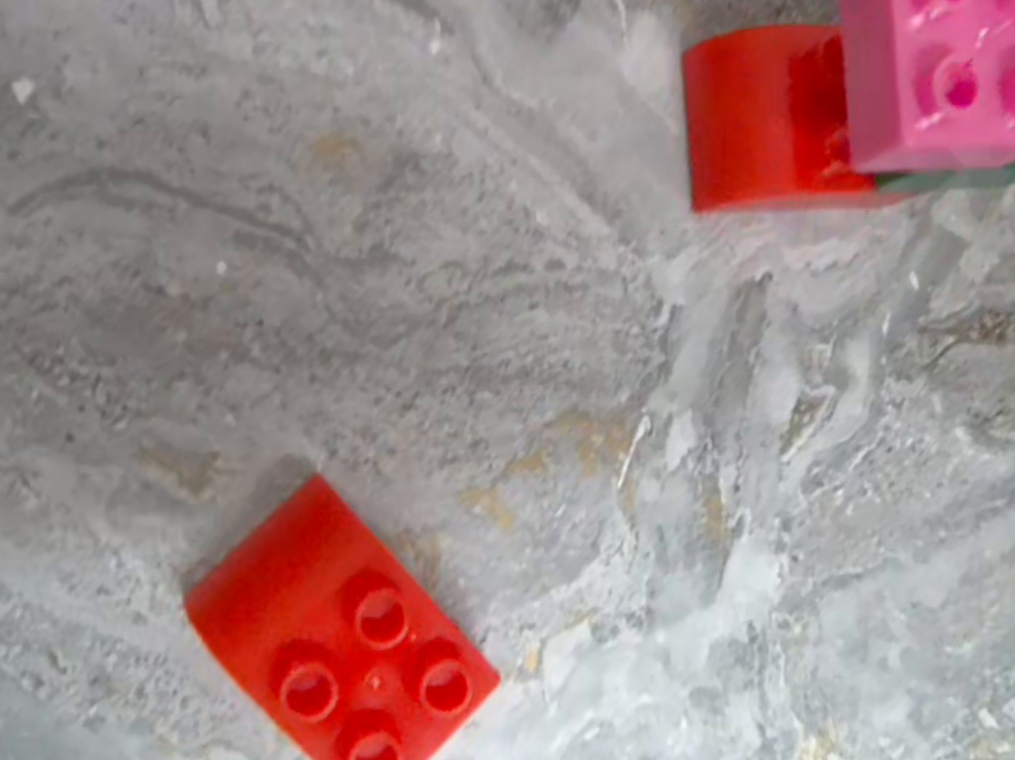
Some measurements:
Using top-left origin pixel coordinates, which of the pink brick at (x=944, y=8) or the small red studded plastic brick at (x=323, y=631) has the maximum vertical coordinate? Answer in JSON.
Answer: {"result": "the small red studded plastic brick"}
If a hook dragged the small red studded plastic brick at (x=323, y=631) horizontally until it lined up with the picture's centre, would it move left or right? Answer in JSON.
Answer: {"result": "right"}
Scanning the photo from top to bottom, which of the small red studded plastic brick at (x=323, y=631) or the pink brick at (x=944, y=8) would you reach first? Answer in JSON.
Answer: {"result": "the pink brick"}
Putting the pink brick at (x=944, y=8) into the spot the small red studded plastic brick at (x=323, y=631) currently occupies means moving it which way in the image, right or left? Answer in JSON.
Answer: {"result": "left"}
